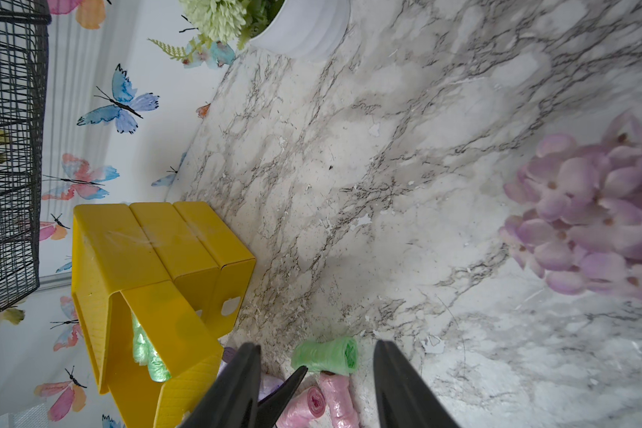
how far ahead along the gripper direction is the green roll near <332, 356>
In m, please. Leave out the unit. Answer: 0.159
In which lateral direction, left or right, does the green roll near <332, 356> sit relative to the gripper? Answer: right
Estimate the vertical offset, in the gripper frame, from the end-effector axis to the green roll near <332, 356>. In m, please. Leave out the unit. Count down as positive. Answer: 0.219
